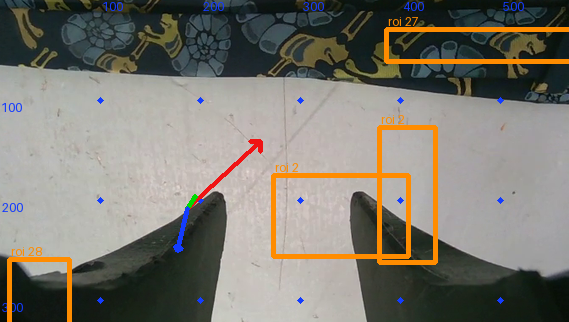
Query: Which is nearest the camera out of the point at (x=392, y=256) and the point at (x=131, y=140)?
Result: point at (x=392, y=256)
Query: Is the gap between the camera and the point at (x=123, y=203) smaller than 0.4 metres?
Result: yes
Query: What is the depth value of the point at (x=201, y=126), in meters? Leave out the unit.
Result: 0.230
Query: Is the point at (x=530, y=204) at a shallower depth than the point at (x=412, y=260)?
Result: no
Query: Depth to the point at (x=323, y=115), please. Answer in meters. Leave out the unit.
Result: 0.217
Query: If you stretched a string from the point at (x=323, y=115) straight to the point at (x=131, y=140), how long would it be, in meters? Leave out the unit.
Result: 0.127
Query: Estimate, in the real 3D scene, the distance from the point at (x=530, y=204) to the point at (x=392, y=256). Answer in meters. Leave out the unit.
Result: 0.185
